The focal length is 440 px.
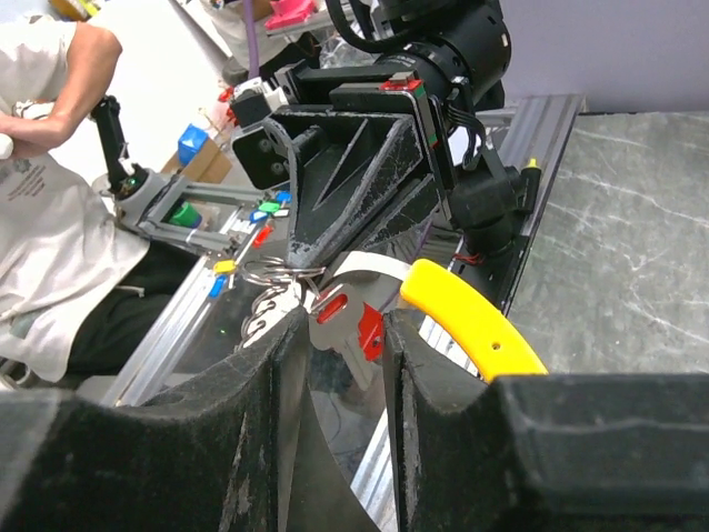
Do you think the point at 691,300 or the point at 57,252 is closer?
the point at 691,300

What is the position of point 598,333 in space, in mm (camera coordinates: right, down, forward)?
(263, 73, 464)

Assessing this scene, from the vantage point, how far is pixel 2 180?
0.813m

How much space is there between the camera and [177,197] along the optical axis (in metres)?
0.988

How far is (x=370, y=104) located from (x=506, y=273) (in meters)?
0.391

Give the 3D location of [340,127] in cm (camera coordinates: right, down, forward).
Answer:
(-0.7, -6.9, 21.8)

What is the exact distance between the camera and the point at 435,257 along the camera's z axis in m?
0.619

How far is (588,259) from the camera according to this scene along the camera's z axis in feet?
1.693

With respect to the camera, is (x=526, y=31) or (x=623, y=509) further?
(x=526, y=31)

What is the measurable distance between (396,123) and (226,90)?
2.930 m

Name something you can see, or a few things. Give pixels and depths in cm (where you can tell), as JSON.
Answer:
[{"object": "yellow tag", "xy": [471, 321]}, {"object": "seated person", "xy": [55, 221], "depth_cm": 89.1}, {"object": "red-headed key", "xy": [352, 323]}]

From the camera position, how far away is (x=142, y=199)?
960mm

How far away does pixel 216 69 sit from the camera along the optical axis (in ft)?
9.061

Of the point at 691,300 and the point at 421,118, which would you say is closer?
the point at 421,118

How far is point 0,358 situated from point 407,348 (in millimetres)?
1138

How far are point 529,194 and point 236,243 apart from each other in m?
0.524

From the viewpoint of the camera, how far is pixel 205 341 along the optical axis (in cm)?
72.6

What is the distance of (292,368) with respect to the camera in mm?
107
